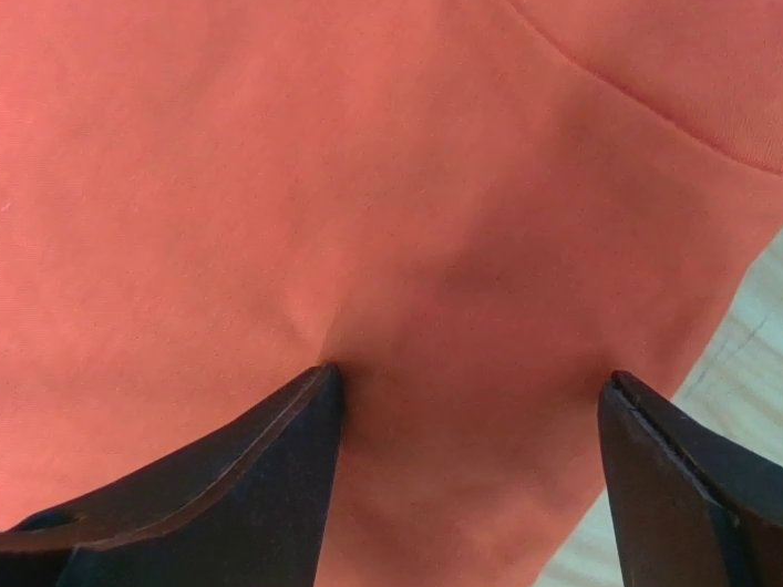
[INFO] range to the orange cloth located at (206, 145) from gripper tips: 7cm.
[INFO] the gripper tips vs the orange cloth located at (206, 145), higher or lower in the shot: Lower.
